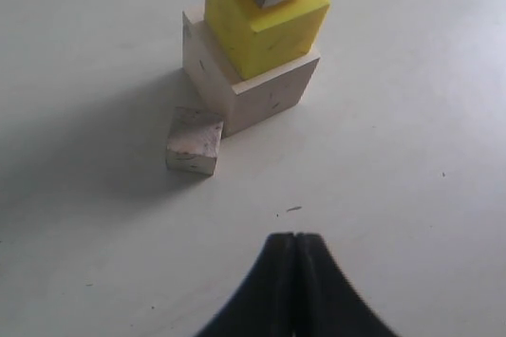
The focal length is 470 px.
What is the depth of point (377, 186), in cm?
42.1
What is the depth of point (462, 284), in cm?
40.1
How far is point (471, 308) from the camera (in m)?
0.394
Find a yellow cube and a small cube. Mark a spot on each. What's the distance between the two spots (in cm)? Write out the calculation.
Yellow cube: pixel (261, 39), depth ≈ 30.4 cm
Small cube: pixel (196, 131), depth ≈ 36.2 cm
Difference in the image plane ≈ 8.0 cm
Depth difference = 36.2 − 30.4 = 5.8 cm
Straight-line distance = √(difference in the image plane² + depth difference²) = √(8.0² + 5.8²) = 9.9 cm
